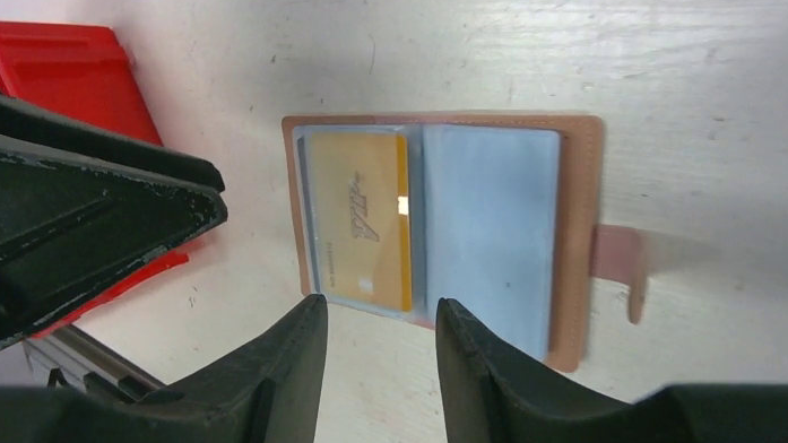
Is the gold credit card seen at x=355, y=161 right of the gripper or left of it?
left

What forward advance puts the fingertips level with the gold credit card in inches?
3.9

